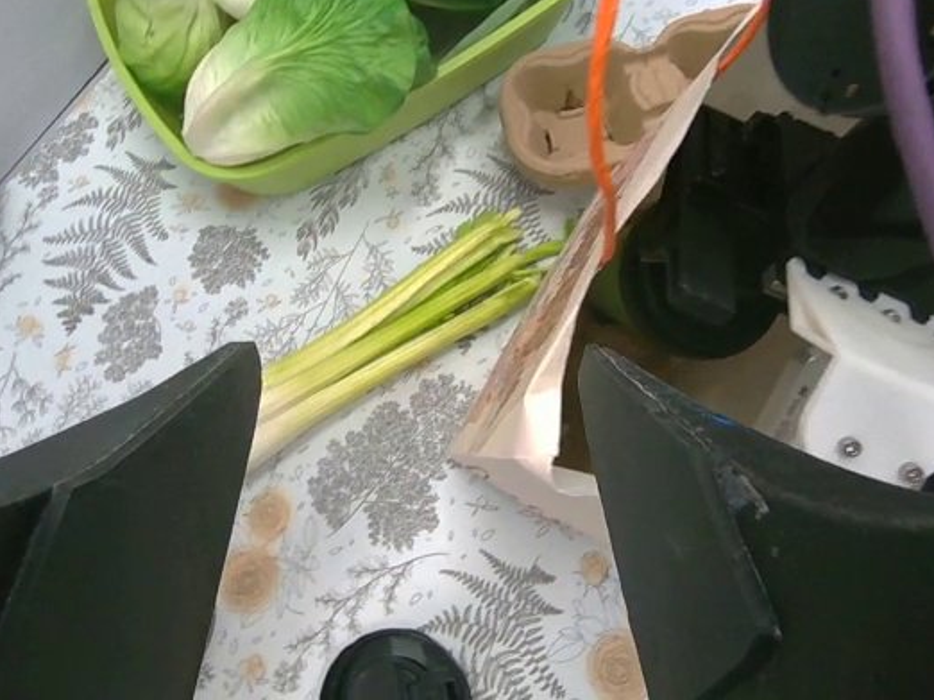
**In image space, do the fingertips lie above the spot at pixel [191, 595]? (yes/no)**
yes

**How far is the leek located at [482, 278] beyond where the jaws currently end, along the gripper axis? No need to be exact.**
23 centimeters

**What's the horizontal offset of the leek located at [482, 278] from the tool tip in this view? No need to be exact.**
4 centimeters to the right

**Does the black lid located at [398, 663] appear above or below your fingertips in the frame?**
below

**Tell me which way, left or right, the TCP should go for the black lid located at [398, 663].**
left

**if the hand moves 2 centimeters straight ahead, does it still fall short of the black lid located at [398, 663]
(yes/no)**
no

